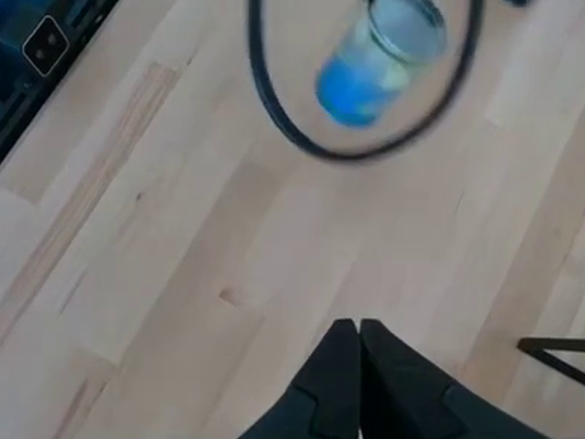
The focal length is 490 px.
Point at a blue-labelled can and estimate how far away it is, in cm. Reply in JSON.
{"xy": [394, 41], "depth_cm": 35.7}
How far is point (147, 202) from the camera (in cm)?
46.0
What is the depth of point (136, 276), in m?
0.448
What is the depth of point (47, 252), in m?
0.444
